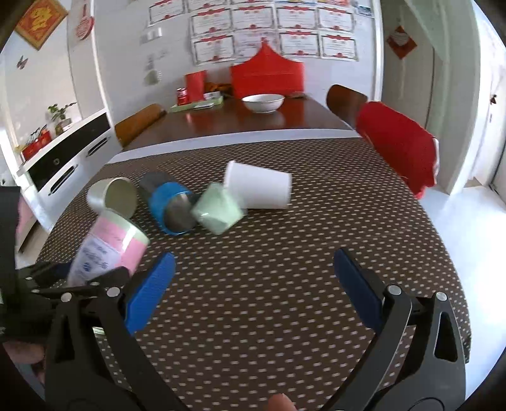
How long is the white paper cup located at column 257, row 187 from one end to the other? 9.4 cm
Is the white paper cup located at column 257, row 187's width under 10 cm? (yes/no) yes
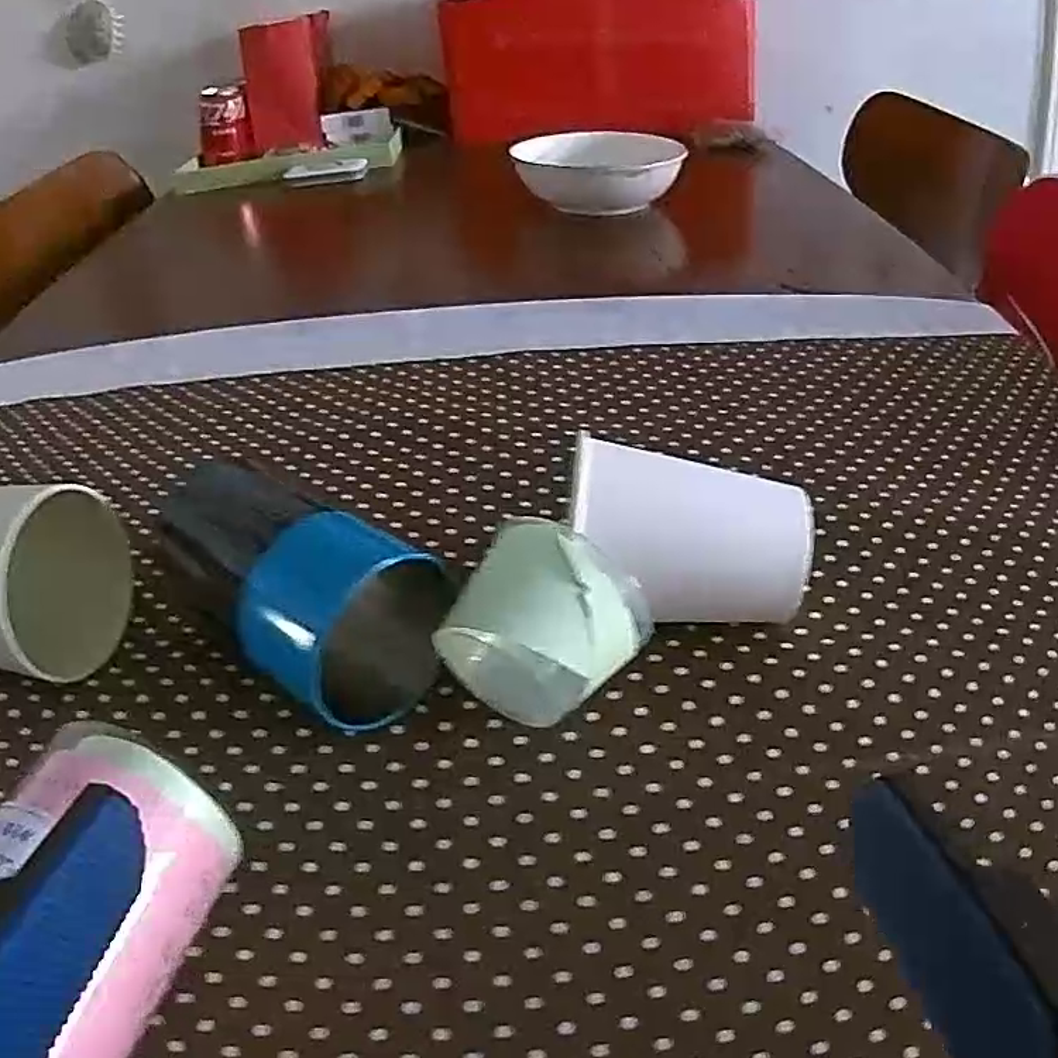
Is the pale green cup located at column 549, row 615's width under 3 cm? (yes/no) no
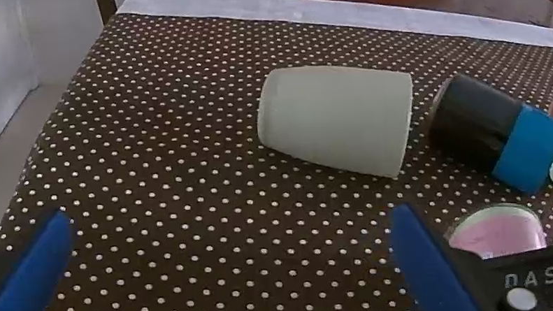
Is the white cup located at column 344, row 118's width under 10 cm? (yes/no) yes
